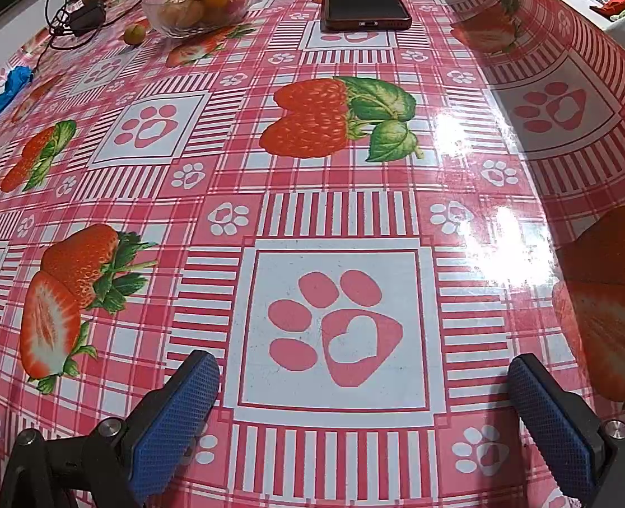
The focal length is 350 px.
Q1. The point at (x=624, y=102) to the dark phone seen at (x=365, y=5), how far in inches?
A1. 9.4 inches

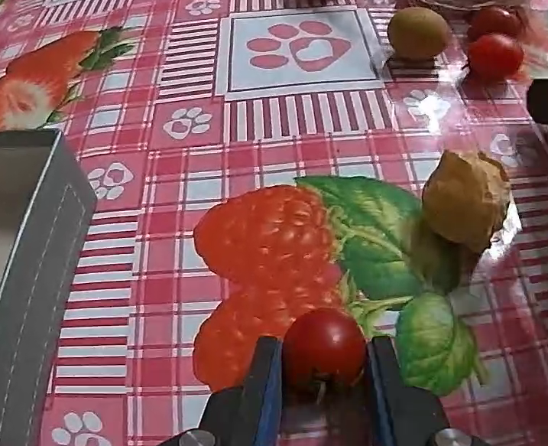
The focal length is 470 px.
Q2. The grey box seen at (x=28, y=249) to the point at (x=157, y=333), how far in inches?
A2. 1.7 inches

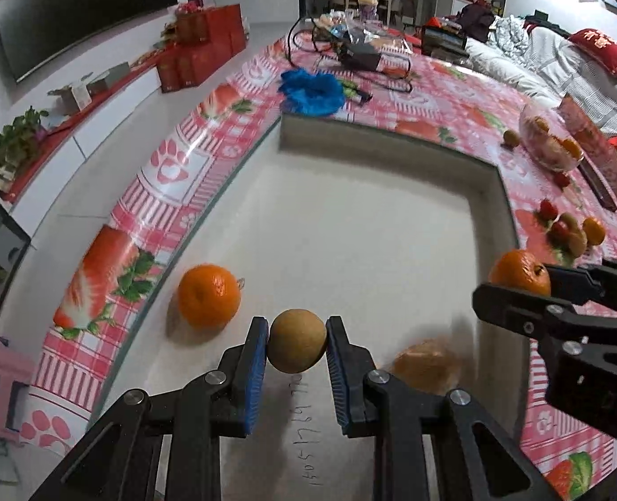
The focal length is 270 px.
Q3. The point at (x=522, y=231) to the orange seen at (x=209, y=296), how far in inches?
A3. 10.4 inches

